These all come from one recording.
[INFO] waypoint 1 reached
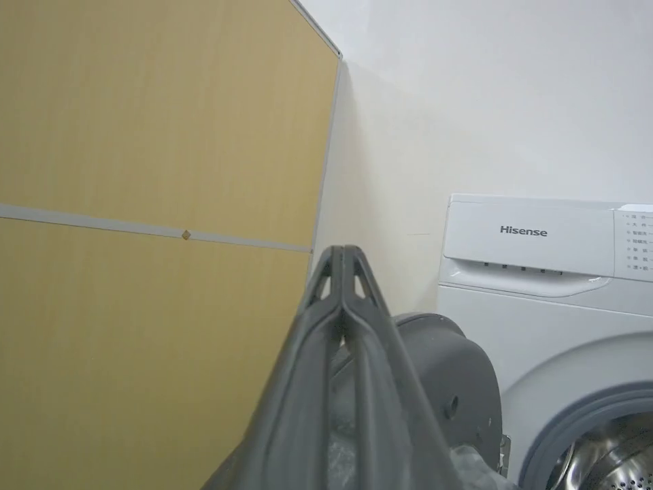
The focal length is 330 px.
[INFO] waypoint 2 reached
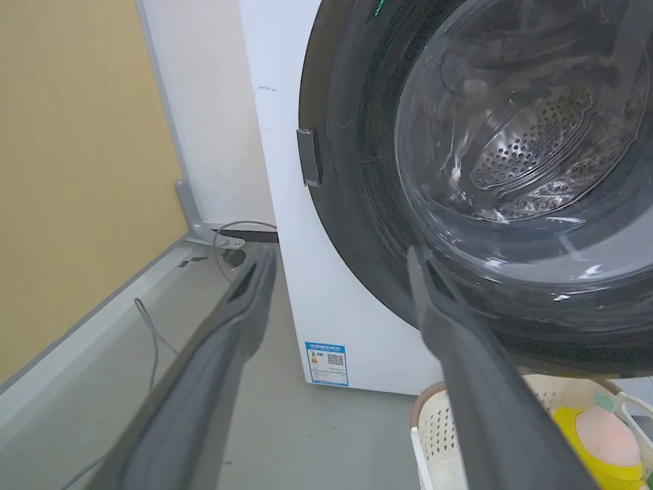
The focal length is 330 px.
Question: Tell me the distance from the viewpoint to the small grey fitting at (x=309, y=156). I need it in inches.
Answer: 14.0 inches

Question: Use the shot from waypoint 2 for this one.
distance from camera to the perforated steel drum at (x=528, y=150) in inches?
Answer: 14.8 inches

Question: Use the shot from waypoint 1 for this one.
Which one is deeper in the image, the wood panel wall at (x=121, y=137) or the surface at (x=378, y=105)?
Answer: the surface at (x=378, y=105)

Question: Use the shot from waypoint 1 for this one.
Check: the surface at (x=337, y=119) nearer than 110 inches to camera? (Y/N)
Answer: Y

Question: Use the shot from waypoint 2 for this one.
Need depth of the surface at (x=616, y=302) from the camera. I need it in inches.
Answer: 14.4 inches

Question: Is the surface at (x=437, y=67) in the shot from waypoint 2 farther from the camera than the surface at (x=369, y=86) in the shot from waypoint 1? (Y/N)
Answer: N

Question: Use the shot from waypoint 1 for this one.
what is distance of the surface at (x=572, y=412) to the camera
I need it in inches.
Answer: 15.3 inches

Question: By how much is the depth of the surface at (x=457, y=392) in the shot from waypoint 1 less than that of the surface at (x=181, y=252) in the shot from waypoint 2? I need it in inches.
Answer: 36.4 inches

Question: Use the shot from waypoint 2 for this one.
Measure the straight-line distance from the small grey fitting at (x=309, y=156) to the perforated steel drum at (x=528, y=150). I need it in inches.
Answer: 10.2 inches

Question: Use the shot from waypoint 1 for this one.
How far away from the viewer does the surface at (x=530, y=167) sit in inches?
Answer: 34.9 inches

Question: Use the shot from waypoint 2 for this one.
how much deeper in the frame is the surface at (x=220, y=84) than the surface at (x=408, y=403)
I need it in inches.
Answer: 12.4 inches

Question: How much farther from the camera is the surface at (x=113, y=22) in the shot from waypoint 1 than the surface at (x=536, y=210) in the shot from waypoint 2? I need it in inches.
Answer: 6.1 inches

